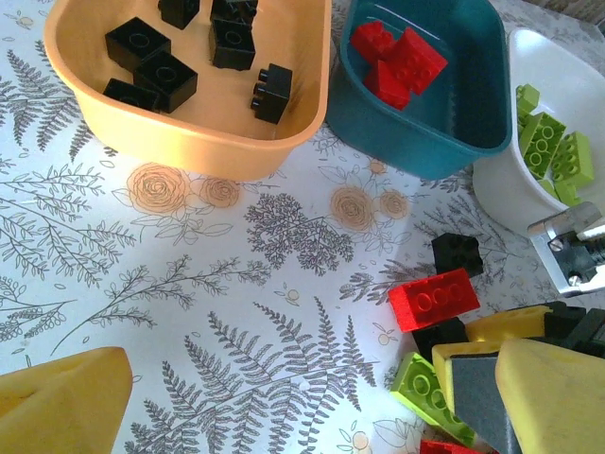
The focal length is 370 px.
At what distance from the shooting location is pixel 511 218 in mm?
334

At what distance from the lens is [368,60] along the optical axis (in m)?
0.378

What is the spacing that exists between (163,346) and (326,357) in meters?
0.102

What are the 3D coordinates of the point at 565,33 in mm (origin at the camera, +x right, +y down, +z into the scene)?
(434, -323, 608)

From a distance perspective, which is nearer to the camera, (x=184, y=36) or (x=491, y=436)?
(x=491, y=436)

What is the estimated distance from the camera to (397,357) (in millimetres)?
261

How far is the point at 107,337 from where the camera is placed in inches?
7.99

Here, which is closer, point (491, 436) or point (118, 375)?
point (118, 375)

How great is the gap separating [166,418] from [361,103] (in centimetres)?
24.0

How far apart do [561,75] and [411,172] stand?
10.73 inches

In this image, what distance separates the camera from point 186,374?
21.0 centimetres

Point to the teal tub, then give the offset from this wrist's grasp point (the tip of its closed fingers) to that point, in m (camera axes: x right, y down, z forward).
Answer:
(416,142), offset (0.085, -0.101, 0.194)

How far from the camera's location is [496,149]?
0.291 m

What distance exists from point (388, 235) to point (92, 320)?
0.710ft

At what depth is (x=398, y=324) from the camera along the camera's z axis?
10.69 inches

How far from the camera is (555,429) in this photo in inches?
2.87

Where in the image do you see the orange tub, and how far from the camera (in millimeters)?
(190,142), 212 millimeters

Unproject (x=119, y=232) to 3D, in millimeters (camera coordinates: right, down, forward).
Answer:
(-116, 3, 228)

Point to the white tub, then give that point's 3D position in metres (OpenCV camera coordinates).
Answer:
(502, 189), at (0.172, -0.033, 0.320)

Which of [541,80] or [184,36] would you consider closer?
[184,36]
